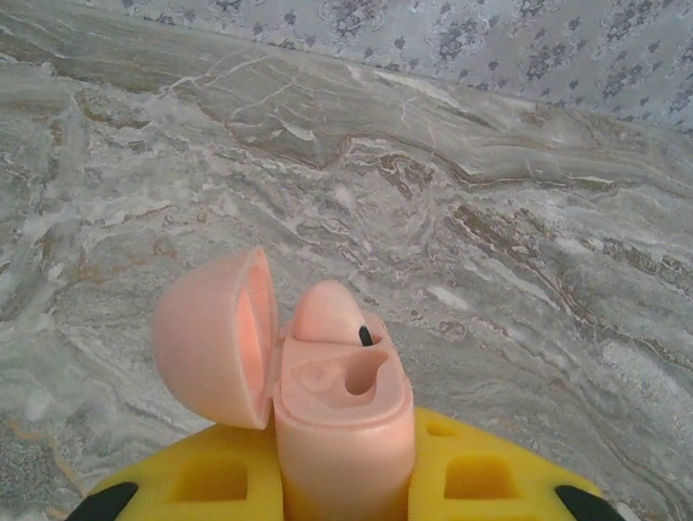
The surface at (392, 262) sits 35.2 centimeters from the camera.
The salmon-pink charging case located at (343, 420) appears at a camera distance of 6.1 centimeters.
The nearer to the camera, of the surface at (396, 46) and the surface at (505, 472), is the surface at (505, 472).
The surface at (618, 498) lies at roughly 31.1 centimeters from the camera.
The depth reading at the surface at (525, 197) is 44.5 centimeters.
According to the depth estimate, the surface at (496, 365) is 33.4 centimeters from the camera.
